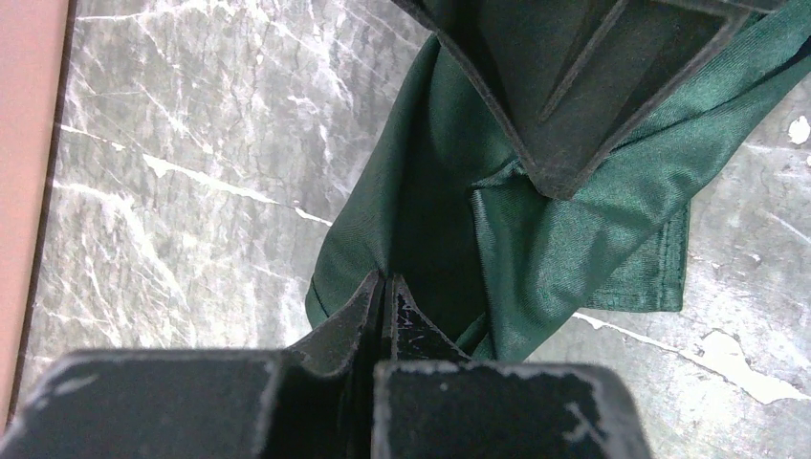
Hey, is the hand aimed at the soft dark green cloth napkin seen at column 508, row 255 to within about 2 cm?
No
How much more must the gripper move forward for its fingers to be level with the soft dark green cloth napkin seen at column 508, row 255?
1.2 cm
